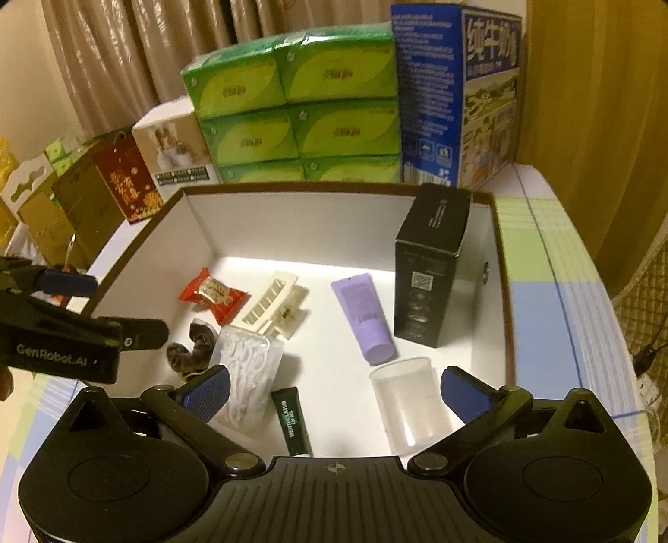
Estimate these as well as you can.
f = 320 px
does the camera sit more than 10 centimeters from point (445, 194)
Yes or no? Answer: yes
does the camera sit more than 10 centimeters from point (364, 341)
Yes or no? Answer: yes
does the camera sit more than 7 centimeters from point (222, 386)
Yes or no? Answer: yes
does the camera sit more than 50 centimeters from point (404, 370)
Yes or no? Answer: no
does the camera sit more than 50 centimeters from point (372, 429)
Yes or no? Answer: no
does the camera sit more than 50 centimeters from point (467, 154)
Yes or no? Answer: no
